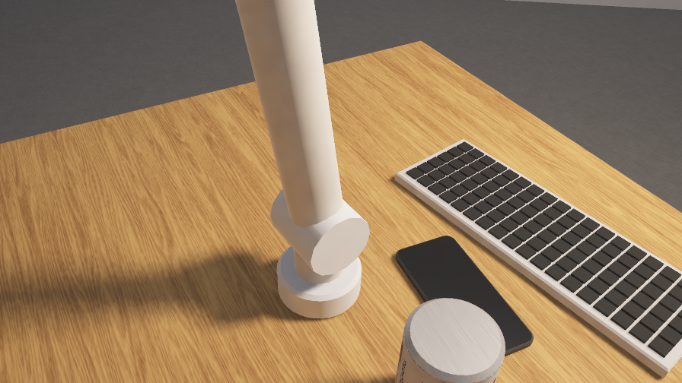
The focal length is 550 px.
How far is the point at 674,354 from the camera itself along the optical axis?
507 millimetres

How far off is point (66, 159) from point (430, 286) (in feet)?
1.645

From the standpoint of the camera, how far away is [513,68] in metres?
2.788

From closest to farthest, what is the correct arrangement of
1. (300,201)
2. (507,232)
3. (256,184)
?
1. (300,201)
2. (507,232)
3. (256,184)

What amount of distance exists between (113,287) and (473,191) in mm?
422

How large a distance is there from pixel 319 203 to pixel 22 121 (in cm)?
228.1

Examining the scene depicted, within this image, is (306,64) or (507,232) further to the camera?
(507,232)

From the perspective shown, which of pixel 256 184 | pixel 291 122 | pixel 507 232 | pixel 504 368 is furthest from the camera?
pixel 256 184

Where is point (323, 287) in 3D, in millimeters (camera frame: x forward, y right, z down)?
(529, -17, 92)

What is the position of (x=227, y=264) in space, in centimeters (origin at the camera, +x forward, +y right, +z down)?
(59.4, -12.3, 7.9)

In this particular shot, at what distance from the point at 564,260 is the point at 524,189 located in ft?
0.397

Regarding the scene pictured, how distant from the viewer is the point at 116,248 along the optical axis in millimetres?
608

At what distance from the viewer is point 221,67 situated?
106.68 inches

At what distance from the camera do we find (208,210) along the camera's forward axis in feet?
2.161

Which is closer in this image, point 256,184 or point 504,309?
point 504,309

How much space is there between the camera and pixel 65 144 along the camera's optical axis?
2.467 ft

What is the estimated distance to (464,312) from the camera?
41.8 cm

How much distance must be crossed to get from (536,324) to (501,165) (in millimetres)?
238

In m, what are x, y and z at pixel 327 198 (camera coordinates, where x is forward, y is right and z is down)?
(0.461, -0.011, 0.006)

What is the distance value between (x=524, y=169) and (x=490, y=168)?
5.7cm

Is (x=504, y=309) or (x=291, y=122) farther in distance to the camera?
(x=504, y=309)

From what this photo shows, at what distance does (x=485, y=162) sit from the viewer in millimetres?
718

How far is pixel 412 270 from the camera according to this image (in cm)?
58.3
